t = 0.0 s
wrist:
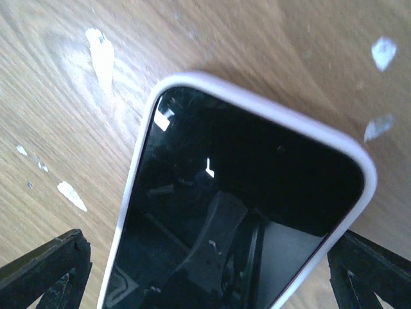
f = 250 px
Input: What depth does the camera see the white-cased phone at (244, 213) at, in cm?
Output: 8.9 cm
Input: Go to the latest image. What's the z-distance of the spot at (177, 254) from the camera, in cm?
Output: 10.6 cm
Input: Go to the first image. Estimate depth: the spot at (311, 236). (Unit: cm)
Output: 8.6 cm
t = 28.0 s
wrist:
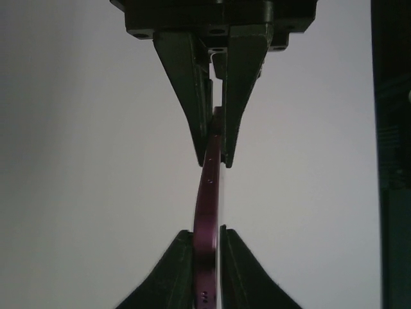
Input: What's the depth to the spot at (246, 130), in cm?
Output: 57.7 cm
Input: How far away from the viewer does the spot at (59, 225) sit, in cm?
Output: 49.4 cm
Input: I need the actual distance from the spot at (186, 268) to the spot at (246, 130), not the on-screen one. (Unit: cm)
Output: 52.3 cm
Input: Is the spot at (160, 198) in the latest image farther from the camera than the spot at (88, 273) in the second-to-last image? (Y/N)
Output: Y
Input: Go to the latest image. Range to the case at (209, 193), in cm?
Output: 9.9 cm
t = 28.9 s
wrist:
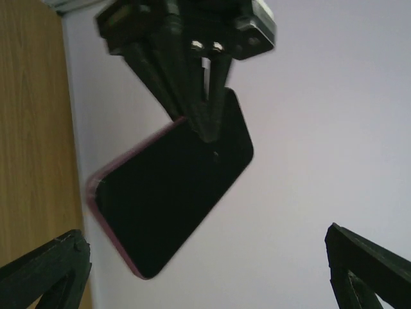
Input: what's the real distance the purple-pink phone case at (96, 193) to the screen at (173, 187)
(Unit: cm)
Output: 4.9 cm
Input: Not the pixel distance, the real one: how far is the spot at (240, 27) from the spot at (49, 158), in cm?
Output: 48.6 cm
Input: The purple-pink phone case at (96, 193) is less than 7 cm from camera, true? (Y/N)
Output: N
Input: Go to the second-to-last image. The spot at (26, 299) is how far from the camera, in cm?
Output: 47.8 cm
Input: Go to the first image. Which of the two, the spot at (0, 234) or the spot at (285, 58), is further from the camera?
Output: the spot at (0, 234)
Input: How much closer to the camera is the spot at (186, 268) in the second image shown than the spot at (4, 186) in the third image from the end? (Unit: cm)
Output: 6.7 cm
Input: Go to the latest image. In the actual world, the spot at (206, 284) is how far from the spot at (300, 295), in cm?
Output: 19.3 cm
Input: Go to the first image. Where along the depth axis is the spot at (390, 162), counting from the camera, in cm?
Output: 7.9 cm
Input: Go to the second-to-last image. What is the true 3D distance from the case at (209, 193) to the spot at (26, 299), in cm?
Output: 57.6 cm
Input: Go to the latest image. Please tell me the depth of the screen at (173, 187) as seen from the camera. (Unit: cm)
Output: 15.5 cm
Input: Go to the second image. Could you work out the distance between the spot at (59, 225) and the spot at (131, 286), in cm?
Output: 19.3 cm
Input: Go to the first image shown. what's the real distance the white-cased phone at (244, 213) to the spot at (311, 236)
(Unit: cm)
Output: 2.4 cm
